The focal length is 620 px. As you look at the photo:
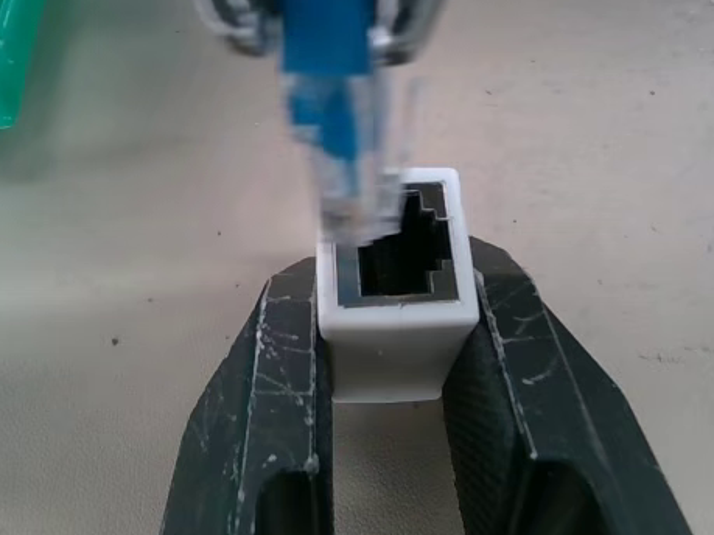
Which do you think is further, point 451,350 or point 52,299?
point 52,299

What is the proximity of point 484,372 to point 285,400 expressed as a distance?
0.072ft

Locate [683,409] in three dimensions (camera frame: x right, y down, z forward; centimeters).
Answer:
(4.8, 2.1, 9.4)

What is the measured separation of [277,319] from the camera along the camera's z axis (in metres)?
0.075

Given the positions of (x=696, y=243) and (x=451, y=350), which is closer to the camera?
(x=451, y=350)

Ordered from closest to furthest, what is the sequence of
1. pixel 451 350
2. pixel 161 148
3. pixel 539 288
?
1. pixel 451 350
2. pixel 539 288
3. pixel 161 148

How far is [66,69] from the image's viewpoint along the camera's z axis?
139mm

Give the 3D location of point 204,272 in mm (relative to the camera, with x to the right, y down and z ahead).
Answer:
(-28, 1, 110)

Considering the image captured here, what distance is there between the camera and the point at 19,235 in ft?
0.388

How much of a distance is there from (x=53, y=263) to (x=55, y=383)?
24 mm

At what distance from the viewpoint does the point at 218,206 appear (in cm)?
11.6

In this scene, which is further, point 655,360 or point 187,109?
point 187,109

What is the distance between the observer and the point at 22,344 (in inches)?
4.24

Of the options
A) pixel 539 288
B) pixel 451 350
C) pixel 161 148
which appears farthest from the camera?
pixel 161 148

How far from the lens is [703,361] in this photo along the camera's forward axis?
0.097m

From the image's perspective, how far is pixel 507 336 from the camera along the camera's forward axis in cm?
7.1

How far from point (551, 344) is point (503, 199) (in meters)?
0.048

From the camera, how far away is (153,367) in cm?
10.3

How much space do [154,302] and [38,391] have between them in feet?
0.081

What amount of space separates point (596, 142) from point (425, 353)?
6.3cm

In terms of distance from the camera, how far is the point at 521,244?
108 millimetres

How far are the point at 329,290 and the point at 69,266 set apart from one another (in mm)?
66

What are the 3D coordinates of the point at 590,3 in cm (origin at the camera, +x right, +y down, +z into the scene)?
(5.1, -5.7, 13.2)
